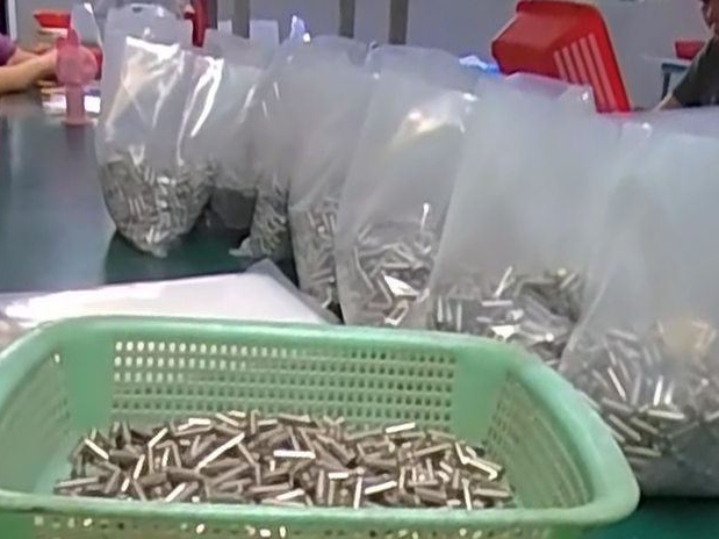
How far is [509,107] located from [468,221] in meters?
0.083

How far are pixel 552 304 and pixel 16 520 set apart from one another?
14.07 inches

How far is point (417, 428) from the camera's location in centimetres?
53.8

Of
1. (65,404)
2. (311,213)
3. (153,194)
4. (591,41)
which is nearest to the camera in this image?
(65,404)

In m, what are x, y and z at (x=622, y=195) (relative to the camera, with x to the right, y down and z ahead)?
(0.154, -0.043, 0.506)

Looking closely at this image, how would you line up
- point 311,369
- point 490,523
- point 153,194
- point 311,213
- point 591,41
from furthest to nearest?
point 591,41, point 153,194, point 311,213, point 311,369, point 490,523

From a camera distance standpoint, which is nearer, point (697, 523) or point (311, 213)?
point (697, 523)

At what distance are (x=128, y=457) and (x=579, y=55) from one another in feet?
3.085

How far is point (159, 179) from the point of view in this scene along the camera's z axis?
0.897m

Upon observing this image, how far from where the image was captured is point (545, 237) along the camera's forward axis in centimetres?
60.9

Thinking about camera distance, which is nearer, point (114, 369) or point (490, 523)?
point (490, 523)

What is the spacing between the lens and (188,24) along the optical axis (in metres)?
1.552

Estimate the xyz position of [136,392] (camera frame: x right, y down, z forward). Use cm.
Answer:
(-13.1, 7.2, 51.2)

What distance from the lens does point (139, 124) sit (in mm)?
938

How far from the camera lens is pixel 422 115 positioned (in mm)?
712

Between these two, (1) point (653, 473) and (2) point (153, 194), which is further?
(2) point (153, 194)

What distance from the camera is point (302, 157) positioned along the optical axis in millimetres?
807

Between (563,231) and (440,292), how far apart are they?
10.3 cm

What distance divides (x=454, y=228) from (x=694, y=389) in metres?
0.181

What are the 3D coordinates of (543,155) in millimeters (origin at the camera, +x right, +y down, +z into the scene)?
(118, -74, 555)

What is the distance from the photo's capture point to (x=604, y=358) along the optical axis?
495mm

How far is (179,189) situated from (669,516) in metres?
0.593

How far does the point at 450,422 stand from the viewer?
0.539m
